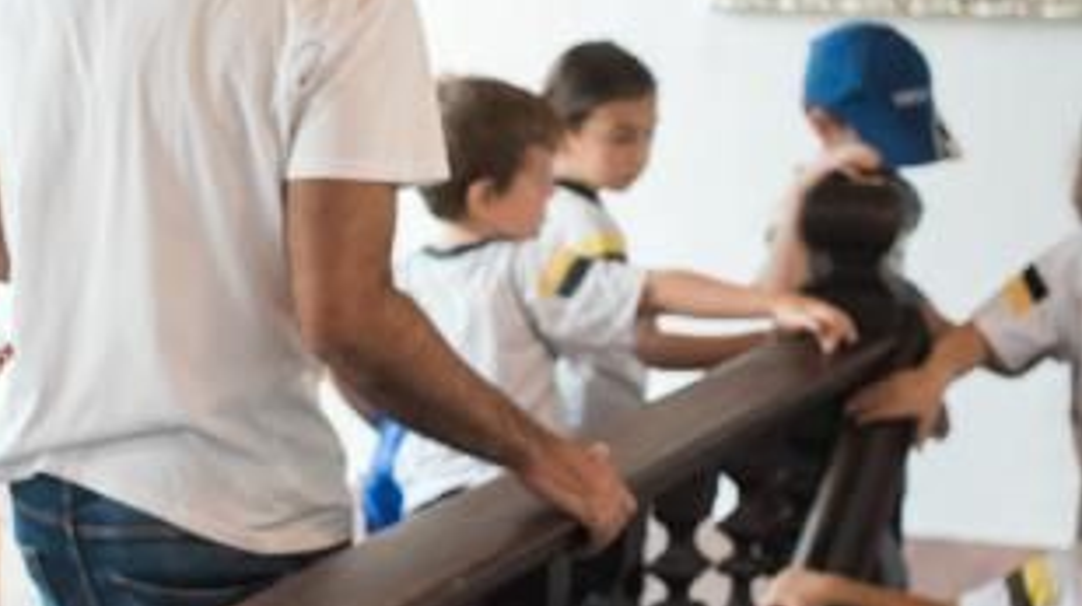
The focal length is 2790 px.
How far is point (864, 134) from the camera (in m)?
4.012
